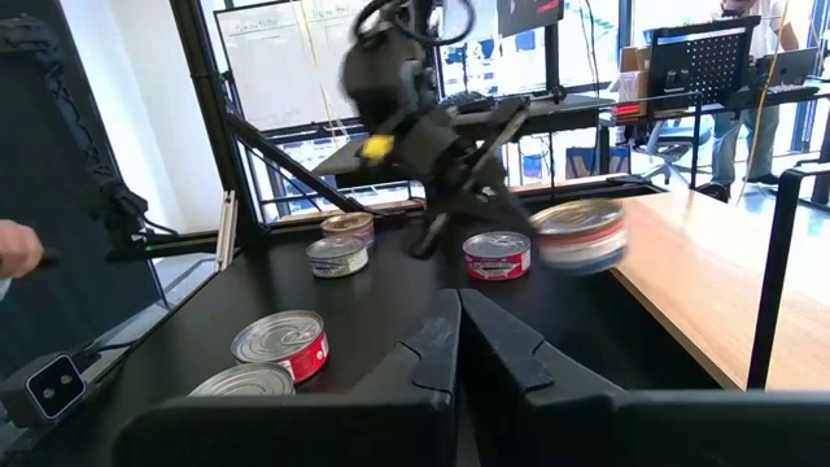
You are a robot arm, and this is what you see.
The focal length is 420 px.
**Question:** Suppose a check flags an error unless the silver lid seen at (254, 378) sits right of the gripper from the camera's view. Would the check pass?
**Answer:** No

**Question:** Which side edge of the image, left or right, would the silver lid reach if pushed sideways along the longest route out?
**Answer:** Right

